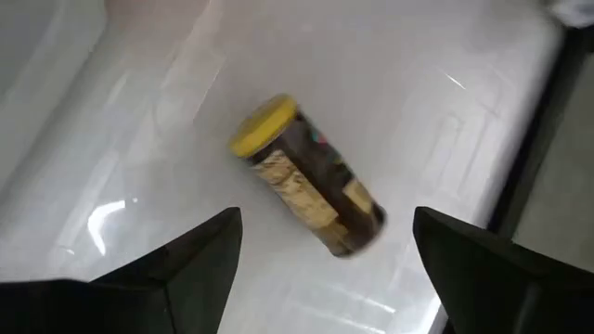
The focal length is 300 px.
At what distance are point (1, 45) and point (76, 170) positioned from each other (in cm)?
7.3

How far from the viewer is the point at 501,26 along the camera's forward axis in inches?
11.53

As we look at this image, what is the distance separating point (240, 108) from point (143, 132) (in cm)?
6.4

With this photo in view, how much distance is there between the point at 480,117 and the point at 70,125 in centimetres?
33.1

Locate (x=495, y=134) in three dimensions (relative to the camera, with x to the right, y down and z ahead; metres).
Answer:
(0.196, -0.035, 0.301)

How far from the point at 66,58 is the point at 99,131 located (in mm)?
42

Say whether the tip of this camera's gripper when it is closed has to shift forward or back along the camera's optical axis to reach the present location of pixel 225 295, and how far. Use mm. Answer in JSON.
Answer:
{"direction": "back", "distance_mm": 20}

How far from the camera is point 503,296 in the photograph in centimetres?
6.5

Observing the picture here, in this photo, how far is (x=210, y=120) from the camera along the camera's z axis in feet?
0.661

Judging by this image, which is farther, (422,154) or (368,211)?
(422,154)

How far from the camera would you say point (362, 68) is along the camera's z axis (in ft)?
0.791

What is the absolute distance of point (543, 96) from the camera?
1.050ft

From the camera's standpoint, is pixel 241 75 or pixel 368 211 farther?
pixel 241 75

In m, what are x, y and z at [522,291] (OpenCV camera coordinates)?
(0.045, 0.025, 0.060)

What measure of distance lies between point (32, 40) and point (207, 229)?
0.166 m

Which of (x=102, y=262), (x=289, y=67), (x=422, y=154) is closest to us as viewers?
(x=102, y=262)

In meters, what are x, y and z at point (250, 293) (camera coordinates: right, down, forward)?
(-0.037, 0.092, 0.221)

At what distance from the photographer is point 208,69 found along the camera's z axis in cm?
19.9

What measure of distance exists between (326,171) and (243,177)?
7.0cm

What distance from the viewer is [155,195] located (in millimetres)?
193

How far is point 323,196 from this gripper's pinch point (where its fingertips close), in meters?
0.062

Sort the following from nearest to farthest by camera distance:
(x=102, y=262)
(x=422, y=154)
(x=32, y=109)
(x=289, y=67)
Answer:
(x=32, y=109) < (x=102, y=262) < (x=289, y=67) < (x=422, y=154)

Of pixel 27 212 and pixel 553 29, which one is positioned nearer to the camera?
pixel 27 212

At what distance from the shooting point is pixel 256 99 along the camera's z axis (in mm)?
212

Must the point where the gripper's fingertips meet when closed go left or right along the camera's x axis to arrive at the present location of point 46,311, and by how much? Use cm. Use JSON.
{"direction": "left", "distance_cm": 4.1}

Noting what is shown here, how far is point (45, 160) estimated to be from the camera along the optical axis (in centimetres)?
17.0

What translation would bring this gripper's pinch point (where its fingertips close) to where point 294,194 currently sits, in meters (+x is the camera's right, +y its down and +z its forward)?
(-0.014, -0.004, 0.060)
